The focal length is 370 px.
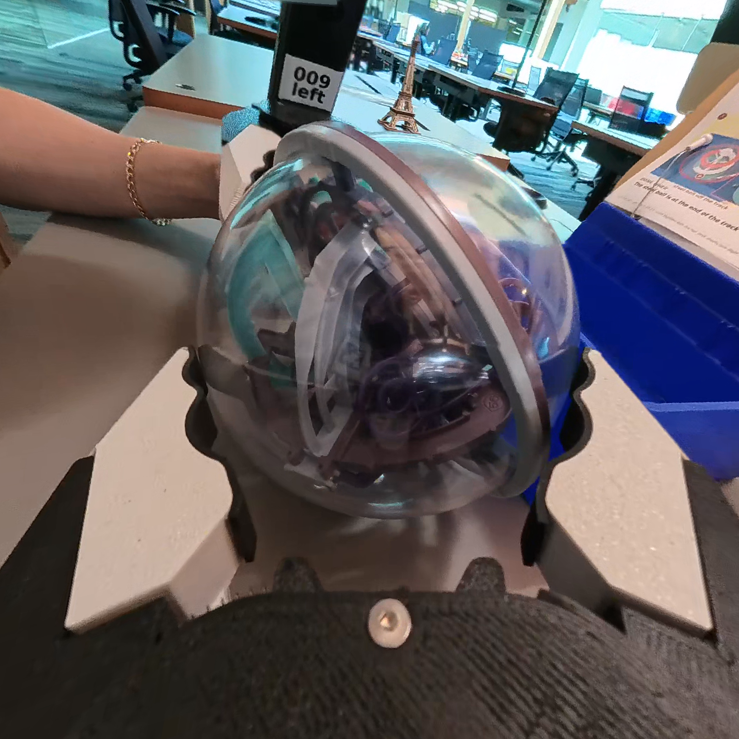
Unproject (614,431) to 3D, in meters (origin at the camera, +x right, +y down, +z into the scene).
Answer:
(0.058, 0.015, 0.083)

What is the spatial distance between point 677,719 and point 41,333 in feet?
1.029

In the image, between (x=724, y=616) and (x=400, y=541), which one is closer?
(x=724, y=616)

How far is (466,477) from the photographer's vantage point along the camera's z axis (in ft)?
0.376

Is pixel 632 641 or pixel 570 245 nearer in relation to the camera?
pixel 632 641

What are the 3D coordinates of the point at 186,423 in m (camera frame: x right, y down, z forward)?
(-0.043, 0.013, 0.091)

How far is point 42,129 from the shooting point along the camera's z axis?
30.3 cm

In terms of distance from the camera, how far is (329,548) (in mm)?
175

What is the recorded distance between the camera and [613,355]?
34.9 cm

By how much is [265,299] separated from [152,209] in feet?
0.921

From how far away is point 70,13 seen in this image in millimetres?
4463

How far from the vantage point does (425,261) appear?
0.321 feet

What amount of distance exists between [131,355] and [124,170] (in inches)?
6.79

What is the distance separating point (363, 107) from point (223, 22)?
83.11 inches

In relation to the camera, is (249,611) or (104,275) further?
(104,275)

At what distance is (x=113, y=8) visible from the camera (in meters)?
3.110

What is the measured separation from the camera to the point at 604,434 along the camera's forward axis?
8.3cm

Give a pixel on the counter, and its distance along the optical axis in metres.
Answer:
(68, 306), 0.260 metres
